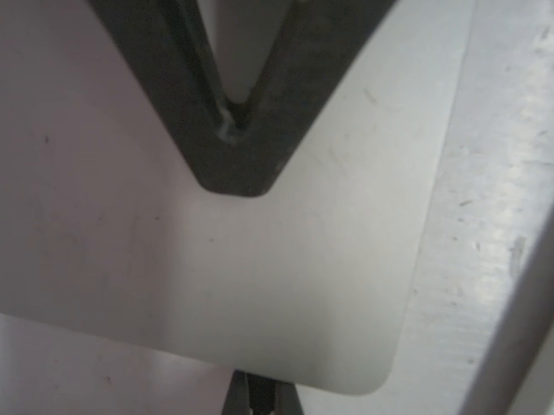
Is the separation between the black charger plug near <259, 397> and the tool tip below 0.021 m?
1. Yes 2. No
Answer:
1. Yes
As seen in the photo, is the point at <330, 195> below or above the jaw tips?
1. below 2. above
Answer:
2. above
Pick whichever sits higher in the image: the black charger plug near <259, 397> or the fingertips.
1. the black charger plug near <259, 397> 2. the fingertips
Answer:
2. the fingertips
